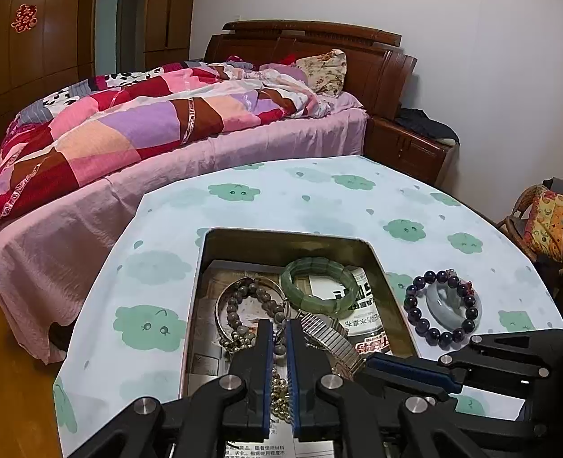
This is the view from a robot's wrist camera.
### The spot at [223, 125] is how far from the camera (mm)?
The range from the camera to the spot at [223, 125] is 941 millimetres.

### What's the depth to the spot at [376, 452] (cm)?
The spot at [376, 452] lies at roughly 4.4 centimetres from the camera.

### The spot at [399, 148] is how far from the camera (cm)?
The depth of the spot at [399, 148] is 148.0 centimetres.

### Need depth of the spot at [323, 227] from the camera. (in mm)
The spot at [323, 227] lies at roughly 325 millimetres from the camera.

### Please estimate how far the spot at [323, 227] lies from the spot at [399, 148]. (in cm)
From the spot at [323, 227] to the spot at [399, 148] it is 140.9 centimetres.

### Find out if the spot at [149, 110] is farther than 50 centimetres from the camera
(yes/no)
yes

